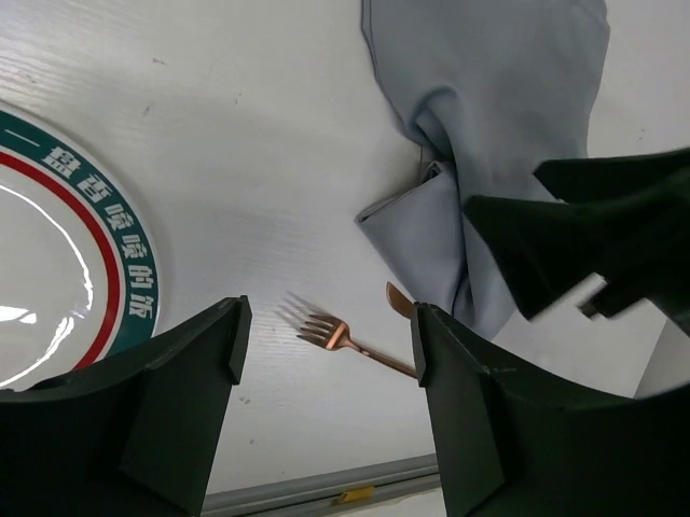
| point 548,39 observed depth | 36.2cm. |
| point 299,232 depth from viewpoint | 30.0cm. |
| distance camera to point 248,219 | 27.8cm. |
| range point 352,170 to point 453,124 | 7.6cm. |
| depth reading for point 298,151 | 28.1cm. |
| estimated depth of point 591,266 | 20.1cm. |
| point 548,39 distance from point 298,151 | 25.2cm. |
| depth reading for point 352,170 | 30.6cm. |
